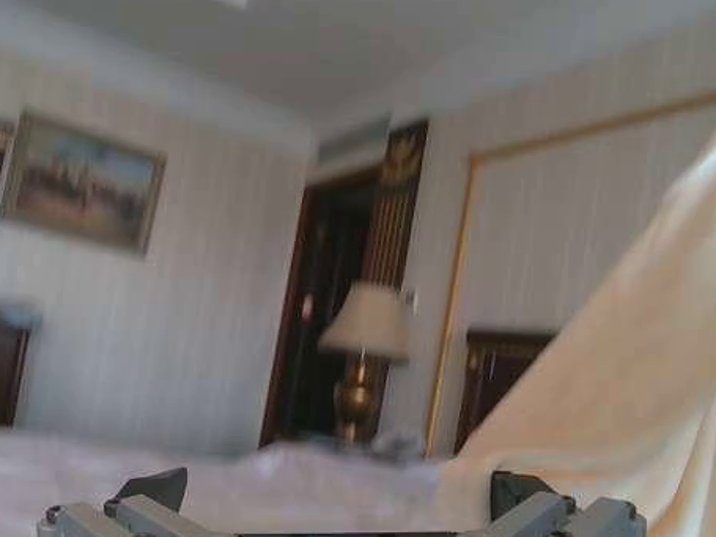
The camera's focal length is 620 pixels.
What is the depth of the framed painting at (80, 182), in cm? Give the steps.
Physical size ≈ 79.7 cm
Edge pixels: (11, 163), (154, 204)
Size in pixels = sqrt((154 - 11)^2 + (204 - 163)^2) = 149 px
Distance from the camera = focal length * physical size / size in pixels = 620 * 79.7 / 149 = 331.6 cm
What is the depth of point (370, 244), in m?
3.394
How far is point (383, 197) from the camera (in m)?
3.361
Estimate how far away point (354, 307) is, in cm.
284.3
